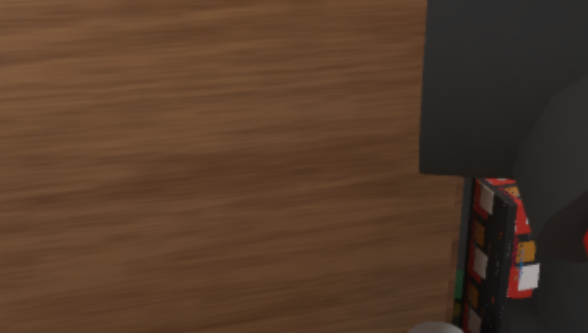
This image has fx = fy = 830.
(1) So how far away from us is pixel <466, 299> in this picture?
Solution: I'd say 34.2 inches.
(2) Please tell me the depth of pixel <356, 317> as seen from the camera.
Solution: It's 26.8 inches away.
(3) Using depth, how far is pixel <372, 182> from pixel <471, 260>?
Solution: Looks like 10.2 inches.
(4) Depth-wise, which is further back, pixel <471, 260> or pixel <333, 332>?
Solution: It's pixel <471, 260>.
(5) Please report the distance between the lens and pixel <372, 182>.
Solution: I'd say 25.2 inches.
